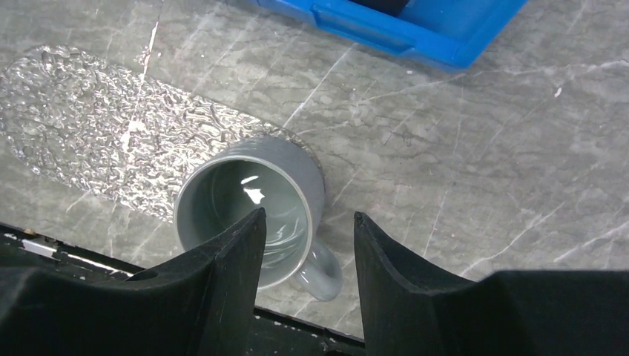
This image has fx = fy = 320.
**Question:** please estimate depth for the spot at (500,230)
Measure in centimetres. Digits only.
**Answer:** 30

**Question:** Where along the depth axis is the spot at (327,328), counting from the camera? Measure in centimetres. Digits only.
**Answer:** 32

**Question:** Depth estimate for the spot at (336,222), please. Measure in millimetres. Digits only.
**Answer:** 296

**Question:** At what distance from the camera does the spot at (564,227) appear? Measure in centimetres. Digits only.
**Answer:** 30

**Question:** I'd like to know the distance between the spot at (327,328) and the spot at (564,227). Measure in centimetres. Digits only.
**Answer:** 25

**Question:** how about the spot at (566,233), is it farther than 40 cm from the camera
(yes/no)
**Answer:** No.

